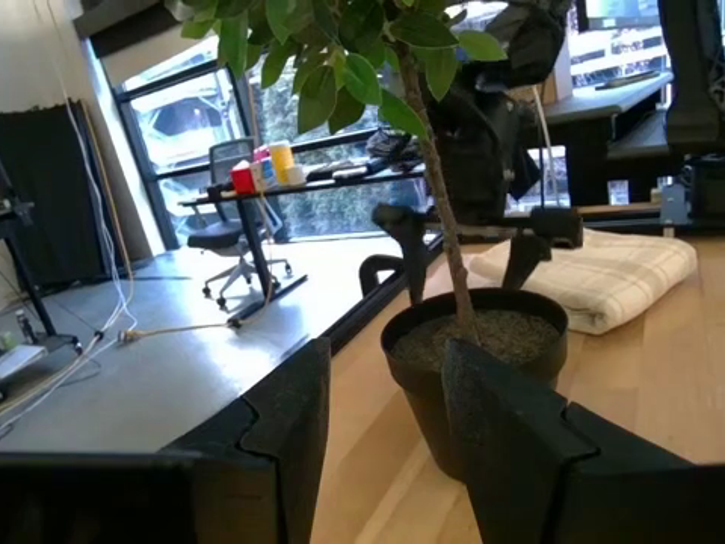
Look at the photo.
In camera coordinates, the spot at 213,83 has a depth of 4.04 m.
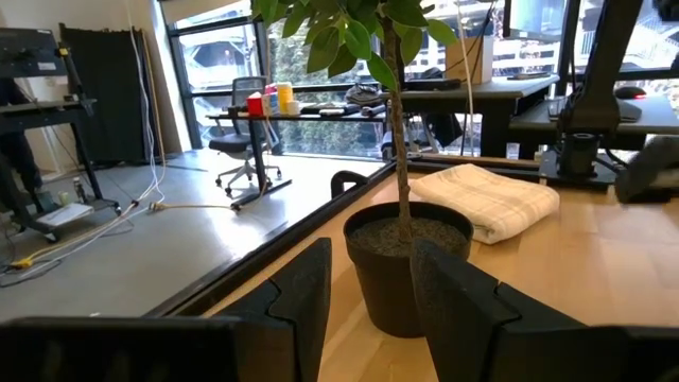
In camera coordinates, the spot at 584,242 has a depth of 0.46 m.
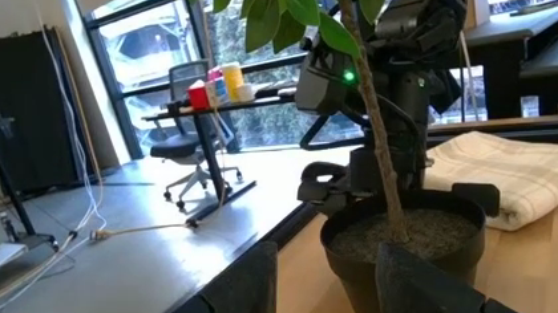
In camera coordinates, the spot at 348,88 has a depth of 0.39 m.
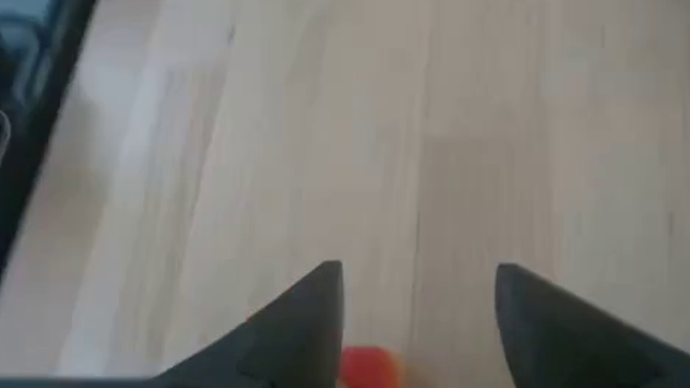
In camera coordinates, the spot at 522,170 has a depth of 0.17 m.
